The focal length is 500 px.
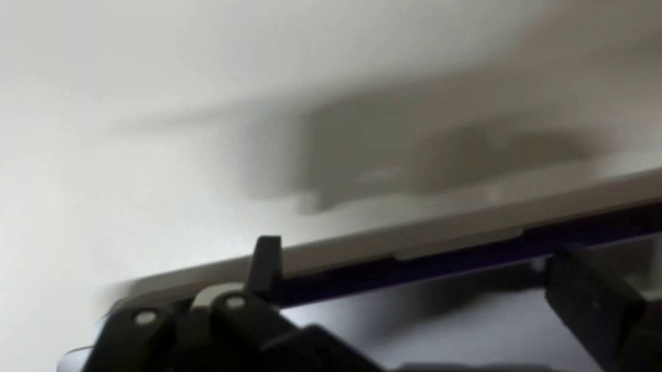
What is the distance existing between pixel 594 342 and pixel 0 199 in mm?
219

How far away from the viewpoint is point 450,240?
195mm

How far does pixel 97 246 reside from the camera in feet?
0.666

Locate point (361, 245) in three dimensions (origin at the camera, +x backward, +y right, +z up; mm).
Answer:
(-197, 12, -24)

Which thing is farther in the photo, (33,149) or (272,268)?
(33,149)

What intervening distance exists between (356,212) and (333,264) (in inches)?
0.90

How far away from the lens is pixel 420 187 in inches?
7.59

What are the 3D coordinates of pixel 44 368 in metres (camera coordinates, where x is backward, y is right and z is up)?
(-0.212, -0.123, -0.078)

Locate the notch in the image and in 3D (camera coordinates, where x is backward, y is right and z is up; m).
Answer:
(459, 244), at (-0.193, 0.049, -0.023)

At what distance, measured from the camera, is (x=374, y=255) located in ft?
0.647

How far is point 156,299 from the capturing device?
0.205m

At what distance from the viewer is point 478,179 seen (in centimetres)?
19.1

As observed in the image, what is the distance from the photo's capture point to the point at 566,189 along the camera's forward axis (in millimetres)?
190

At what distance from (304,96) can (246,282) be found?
87 millimetres

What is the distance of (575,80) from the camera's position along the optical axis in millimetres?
185

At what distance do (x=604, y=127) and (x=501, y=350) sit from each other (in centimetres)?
9.2

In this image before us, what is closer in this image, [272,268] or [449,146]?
[272,268]

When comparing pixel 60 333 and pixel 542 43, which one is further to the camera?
pixel 60 333
